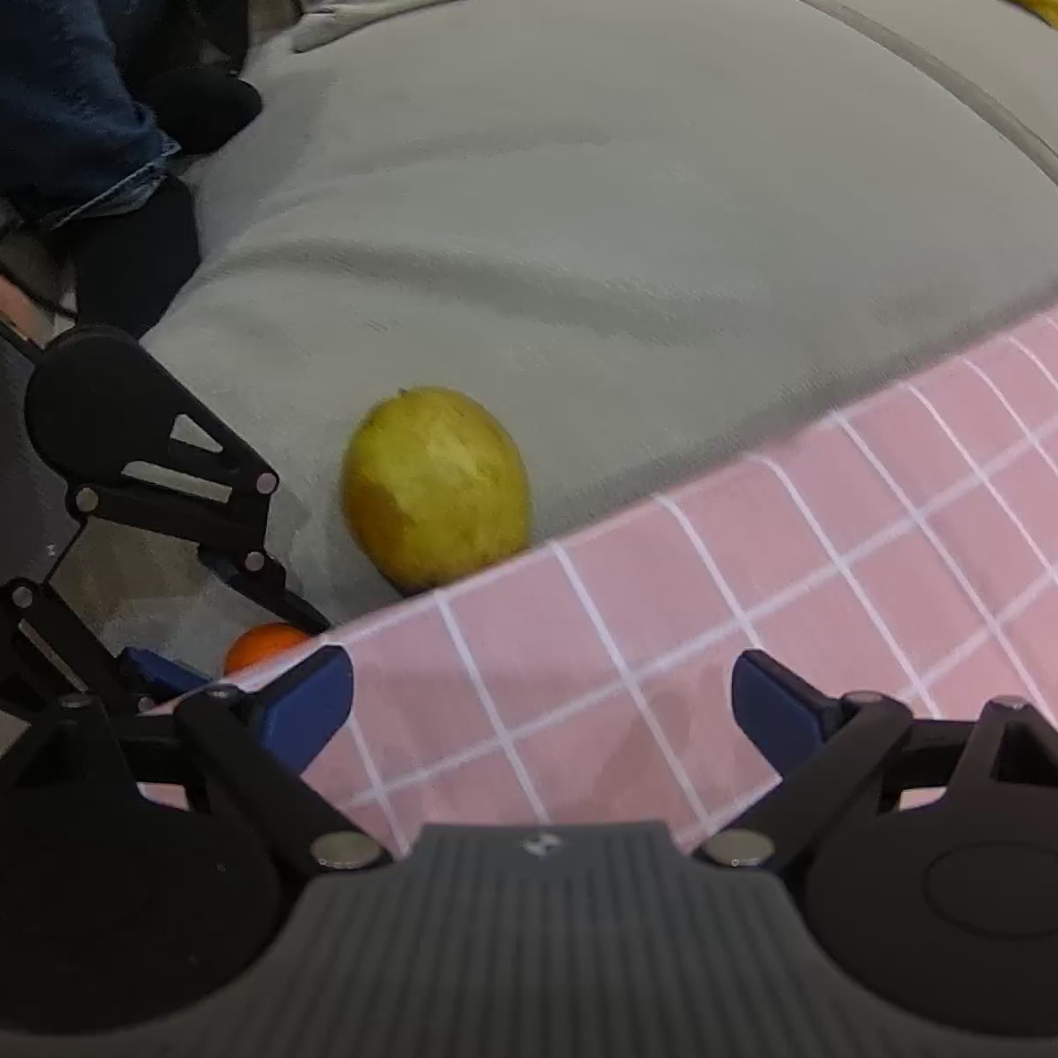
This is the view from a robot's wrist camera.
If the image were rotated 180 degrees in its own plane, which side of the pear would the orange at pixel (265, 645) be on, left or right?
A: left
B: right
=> B
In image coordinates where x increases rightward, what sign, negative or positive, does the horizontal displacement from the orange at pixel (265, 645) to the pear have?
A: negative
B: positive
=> B
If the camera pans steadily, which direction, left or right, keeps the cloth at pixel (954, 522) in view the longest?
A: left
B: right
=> B
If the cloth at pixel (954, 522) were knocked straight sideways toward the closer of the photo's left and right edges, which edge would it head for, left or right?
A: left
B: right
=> B
